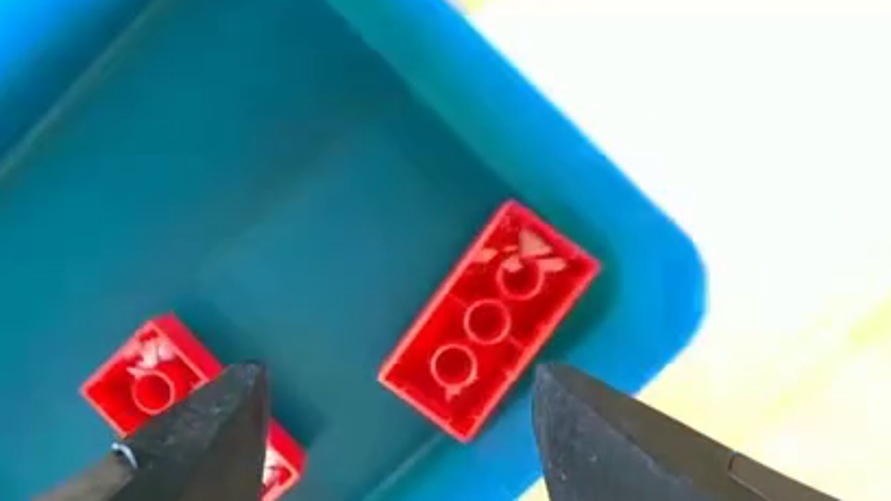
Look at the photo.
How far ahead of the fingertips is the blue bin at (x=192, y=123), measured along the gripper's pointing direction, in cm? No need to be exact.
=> 14
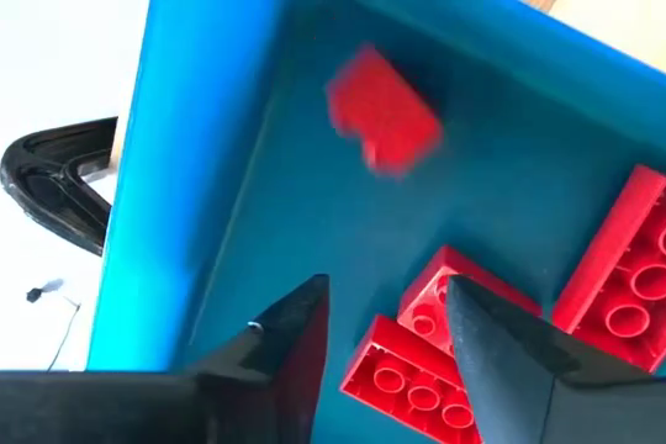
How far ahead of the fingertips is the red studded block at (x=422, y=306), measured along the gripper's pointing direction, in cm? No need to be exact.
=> 4
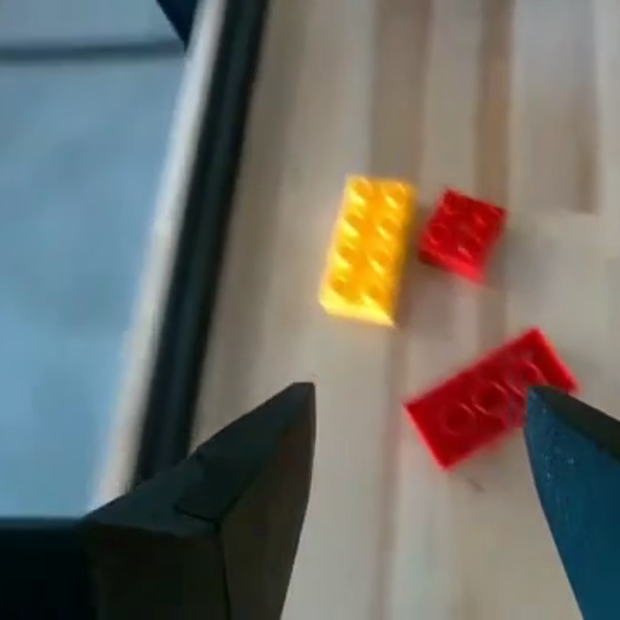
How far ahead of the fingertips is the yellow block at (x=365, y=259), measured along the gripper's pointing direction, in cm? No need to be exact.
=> 15
